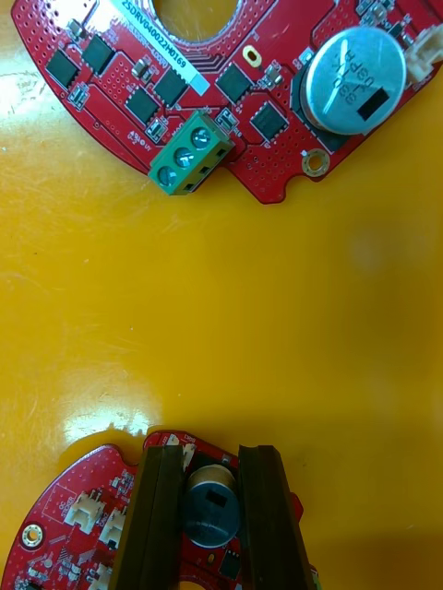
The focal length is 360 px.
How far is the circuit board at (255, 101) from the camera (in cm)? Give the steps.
True size ≈ 7.4 cm
Opposite edges: (62, 101), (406, 101)
Size in pixels = 406 - 62 = 344 px
Depth = focal length · true size / size in pixels = 360 · 7.4 / 344 = 7.7 cm
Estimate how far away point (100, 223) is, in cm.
9.3
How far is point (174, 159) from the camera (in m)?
0.071
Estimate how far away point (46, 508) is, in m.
0.103
